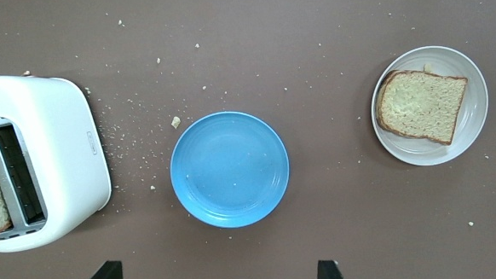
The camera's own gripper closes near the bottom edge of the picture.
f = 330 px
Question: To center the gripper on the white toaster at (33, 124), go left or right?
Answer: left

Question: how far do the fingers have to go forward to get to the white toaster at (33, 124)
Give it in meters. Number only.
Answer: 0.240

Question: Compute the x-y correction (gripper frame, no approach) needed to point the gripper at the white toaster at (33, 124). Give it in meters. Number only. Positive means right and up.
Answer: (-0.244, 0.064)

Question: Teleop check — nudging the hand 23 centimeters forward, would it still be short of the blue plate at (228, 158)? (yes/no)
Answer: Yes

